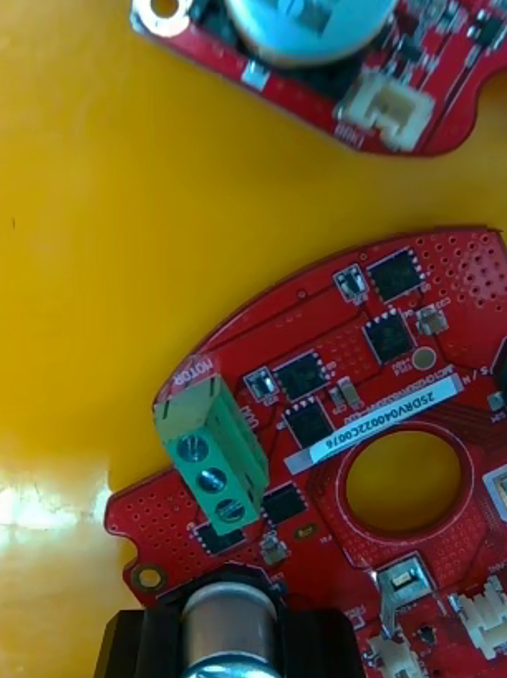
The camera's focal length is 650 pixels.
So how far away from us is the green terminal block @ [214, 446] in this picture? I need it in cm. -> 8.7
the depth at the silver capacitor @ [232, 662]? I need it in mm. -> 91
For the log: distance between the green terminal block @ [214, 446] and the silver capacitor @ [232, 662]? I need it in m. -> 0.031
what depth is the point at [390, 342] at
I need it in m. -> 0.093
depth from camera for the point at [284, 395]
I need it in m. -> 0.095
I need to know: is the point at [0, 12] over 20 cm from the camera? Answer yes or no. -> No.
